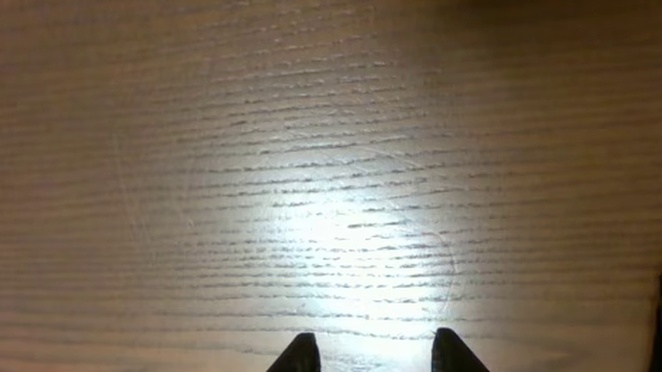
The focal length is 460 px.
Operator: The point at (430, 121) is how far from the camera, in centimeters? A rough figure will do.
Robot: Approx. 16 cm
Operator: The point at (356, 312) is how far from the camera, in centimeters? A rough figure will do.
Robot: Approx. 19 cm
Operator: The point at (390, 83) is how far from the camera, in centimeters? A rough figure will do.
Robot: Approx. 15 cm
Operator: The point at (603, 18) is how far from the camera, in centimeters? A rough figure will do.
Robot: Approx. 14 cm
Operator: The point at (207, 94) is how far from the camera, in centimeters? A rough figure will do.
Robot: Approx. 17 cm
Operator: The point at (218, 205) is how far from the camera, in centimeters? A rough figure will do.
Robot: Approx. 18 cm
